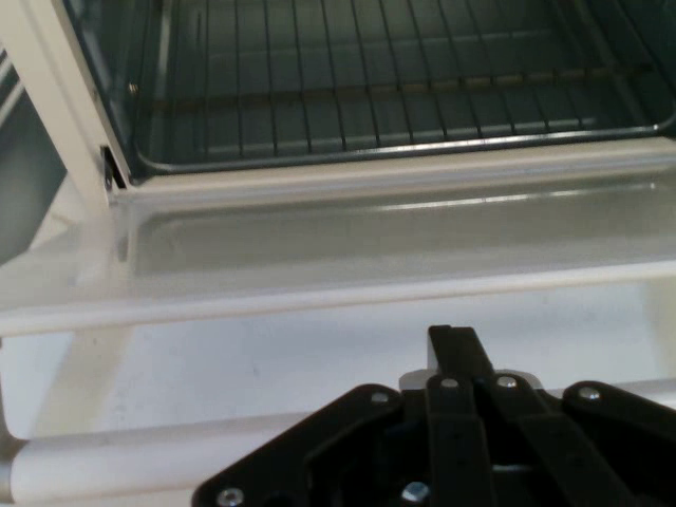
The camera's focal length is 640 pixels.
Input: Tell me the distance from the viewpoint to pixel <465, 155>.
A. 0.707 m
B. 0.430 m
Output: B
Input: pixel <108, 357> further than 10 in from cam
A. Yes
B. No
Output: A
